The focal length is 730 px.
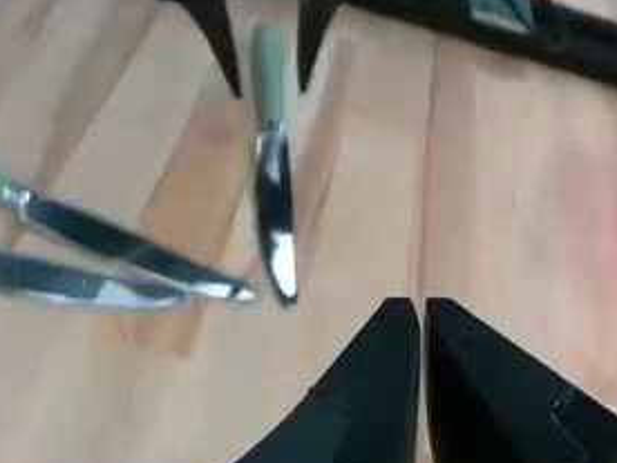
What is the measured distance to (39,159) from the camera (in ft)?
1.209

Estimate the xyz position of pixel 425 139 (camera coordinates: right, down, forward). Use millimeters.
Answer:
(74, -57, 454)

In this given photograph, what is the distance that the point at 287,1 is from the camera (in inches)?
20.88

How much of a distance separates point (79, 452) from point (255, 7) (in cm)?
33.8

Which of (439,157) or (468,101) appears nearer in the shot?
(439,157)

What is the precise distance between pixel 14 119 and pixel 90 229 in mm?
87

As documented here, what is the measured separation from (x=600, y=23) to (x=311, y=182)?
1.084 ft

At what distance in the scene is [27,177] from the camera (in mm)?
359

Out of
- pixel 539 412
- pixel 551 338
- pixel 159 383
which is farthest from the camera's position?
pixel 551 338

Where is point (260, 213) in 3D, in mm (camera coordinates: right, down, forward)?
(-24, -9, 378)

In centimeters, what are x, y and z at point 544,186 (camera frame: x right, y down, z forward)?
(14.8, -2.8, 44.8)

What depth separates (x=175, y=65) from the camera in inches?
17.56

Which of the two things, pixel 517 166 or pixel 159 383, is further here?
pixel 517 166

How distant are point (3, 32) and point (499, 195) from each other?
0.994 ft

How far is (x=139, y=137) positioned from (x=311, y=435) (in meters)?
0.348

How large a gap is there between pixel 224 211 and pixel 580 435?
0.315 m

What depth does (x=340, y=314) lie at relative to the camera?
345 millimetres

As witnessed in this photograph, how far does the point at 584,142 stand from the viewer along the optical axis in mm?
493

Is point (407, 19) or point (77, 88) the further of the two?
point (407, 19)

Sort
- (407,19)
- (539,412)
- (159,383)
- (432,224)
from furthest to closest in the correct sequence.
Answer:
(407,19) → (432,224) → (159,383) → (539,412)

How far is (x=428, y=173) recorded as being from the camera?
0.431 m

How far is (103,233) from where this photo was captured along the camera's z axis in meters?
0.343

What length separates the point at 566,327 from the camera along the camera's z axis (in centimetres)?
37.1
